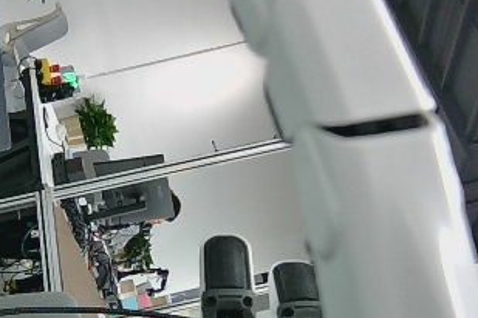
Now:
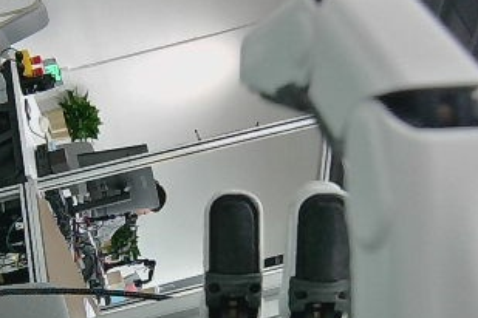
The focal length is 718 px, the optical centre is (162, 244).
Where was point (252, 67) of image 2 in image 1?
moved
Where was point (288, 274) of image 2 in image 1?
moved
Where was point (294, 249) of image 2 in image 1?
moved
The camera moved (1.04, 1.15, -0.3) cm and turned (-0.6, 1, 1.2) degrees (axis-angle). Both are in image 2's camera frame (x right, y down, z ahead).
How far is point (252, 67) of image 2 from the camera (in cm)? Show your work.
Same point in image 1: it moved, so can't triangulate
Depth by eye ≈ 9.9 cm
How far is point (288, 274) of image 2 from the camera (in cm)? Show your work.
Same point in image 1: it moved, so can't triangulate
Depth by eye ≈ 20.7 cm
